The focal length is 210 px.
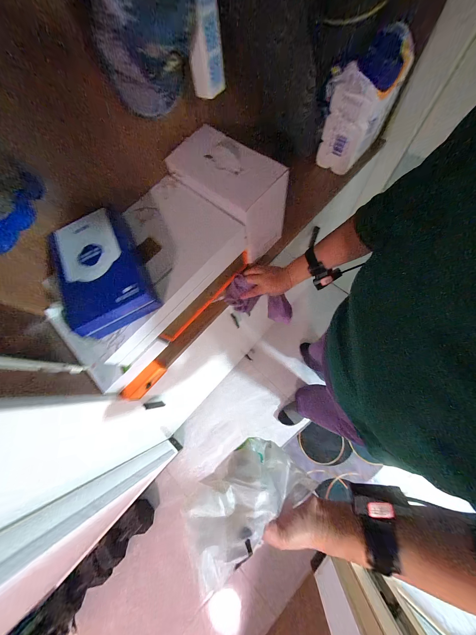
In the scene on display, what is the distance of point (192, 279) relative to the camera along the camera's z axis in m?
0.417

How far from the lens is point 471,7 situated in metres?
0.439

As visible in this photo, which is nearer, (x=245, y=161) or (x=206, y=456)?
(x=245, y=161)

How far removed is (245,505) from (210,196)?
535mm

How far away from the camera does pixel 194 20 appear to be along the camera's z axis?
30.0cm

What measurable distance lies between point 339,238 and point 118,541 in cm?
162.9

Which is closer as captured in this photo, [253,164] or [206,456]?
[253,164]

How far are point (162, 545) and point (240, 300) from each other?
1.361 m

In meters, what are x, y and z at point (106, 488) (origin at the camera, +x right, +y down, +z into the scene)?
(-0.438, 0.571, 0.709)

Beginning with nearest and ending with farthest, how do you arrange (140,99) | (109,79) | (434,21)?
(109,79) < (140,99) < (434,21)

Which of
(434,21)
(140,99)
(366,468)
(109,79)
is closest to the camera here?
(109,79)

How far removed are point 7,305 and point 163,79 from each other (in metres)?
0.506

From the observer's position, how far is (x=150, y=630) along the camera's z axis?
3.279ft

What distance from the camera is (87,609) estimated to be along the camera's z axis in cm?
102.8

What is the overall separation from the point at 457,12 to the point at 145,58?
0.667 meters

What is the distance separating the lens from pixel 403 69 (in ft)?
1.635

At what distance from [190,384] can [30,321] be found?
0.865 m

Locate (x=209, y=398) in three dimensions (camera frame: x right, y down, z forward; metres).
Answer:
(-0.168, 0.477, 1.249)

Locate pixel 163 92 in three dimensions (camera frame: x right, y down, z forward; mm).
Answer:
(-128, -389, 366)

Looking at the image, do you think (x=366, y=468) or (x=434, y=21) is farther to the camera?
(x=366, y=468)

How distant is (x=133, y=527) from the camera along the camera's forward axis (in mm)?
1082

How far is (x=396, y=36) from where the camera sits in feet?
1.472

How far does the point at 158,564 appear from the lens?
3.448 feet
